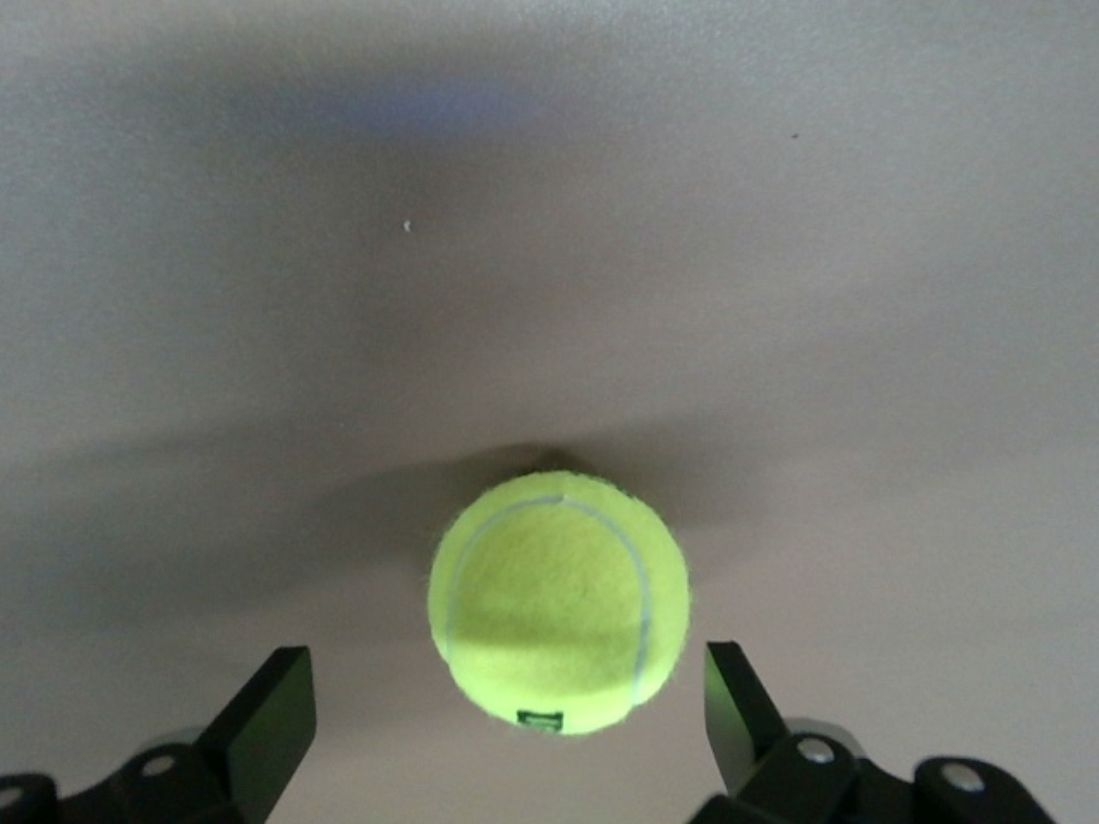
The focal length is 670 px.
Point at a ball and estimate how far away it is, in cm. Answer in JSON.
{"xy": [558, 587], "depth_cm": 14.3}
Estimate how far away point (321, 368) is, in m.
0.167
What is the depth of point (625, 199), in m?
0.152
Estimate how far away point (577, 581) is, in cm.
14.4
